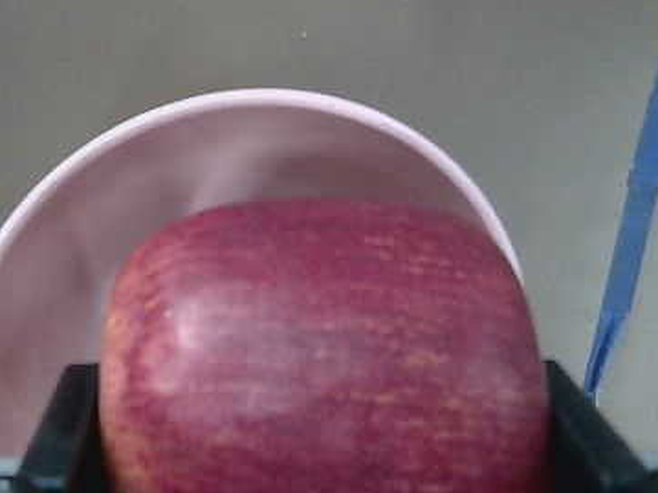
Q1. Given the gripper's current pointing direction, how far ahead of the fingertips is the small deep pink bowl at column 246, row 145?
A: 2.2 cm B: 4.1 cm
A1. B

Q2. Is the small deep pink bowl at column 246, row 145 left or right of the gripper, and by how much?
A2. Left: 1.3 cm

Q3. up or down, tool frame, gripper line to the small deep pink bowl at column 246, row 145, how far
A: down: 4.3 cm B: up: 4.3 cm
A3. B

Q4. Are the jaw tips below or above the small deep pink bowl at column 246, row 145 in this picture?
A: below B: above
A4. A

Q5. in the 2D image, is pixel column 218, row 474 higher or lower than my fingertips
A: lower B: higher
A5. A

